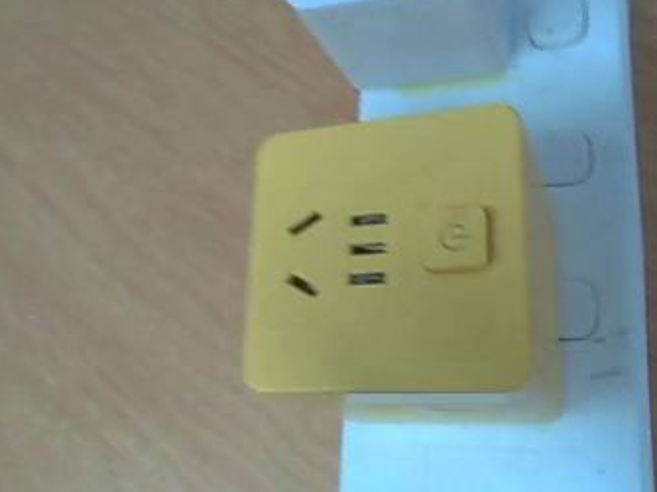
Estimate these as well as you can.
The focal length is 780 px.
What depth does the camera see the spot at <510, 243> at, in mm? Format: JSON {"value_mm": 148}
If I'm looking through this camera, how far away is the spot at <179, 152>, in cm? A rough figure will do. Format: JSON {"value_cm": 30}
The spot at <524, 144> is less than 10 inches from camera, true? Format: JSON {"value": true}
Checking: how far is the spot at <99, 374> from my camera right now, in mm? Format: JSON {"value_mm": 282}
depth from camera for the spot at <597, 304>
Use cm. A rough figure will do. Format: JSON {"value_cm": 20}
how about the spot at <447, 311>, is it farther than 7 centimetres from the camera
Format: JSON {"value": true}
